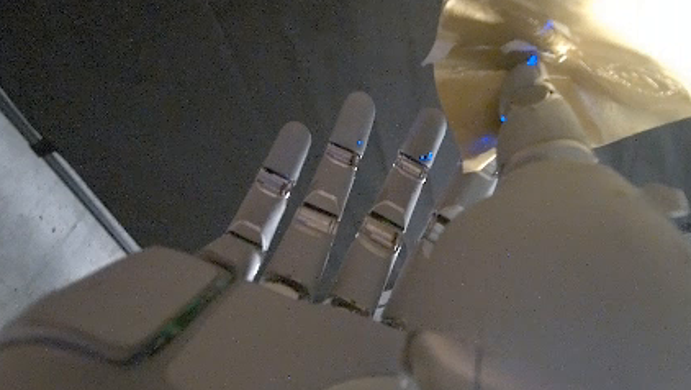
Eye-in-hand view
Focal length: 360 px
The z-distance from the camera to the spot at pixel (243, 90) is 676 mm.
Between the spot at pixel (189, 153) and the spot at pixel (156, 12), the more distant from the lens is the spot at pixel (189, 153).
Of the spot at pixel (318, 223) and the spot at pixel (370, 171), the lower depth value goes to the spot at pixel (318, 223).
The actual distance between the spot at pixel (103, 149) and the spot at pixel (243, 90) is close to 291 mm.
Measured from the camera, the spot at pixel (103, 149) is 730 mm away.
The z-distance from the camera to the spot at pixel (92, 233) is 850 mm.
